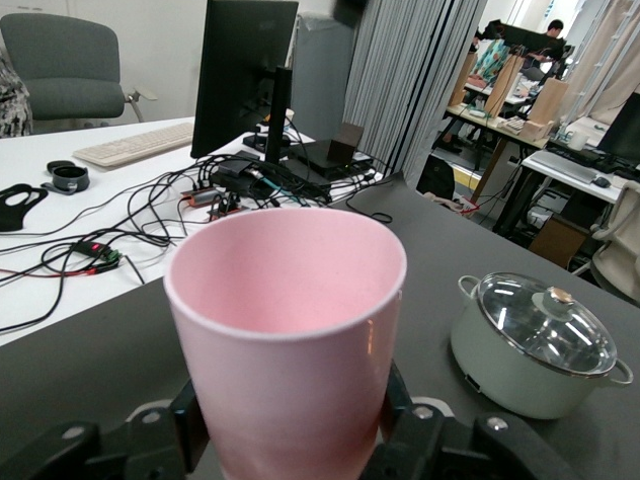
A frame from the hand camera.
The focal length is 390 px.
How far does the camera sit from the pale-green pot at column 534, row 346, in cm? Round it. About 61 centimetres.
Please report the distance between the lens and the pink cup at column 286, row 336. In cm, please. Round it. About 8 centimetres.
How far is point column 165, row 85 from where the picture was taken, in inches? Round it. About 95 inches.
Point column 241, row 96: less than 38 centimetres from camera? No.
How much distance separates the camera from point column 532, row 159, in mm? About 2084 millimetres.
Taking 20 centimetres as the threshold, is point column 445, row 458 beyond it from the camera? No.
